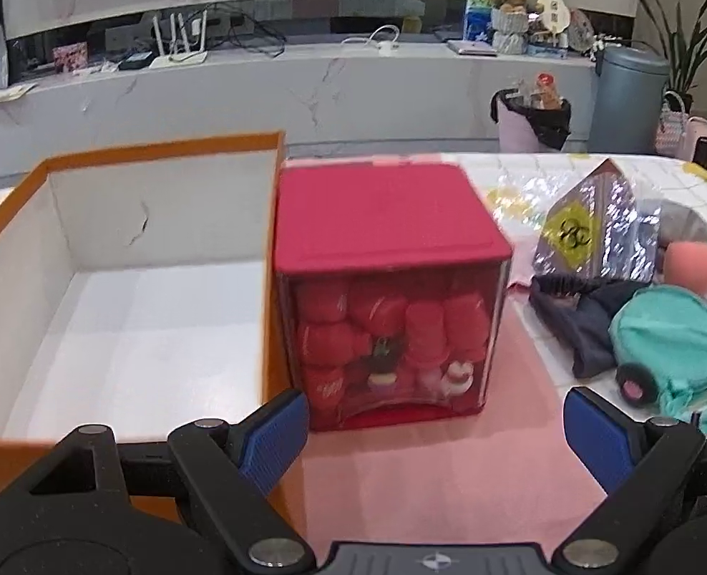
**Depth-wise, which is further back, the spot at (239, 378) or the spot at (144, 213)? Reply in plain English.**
The spot at (144, 213) lies farther out.

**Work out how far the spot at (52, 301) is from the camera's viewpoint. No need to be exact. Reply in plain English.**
Roughly 38 centimeters from the viewpoint.

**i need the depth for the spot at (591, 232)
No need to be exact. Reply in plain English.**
Around 42 centimeters.

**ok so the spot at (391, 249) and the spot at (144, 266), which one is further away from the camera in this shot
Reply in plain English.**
The spot at (144, 266), by depth.

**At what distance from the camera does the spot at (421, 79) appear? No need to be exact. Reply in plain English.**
Roughly 163 centimeters.

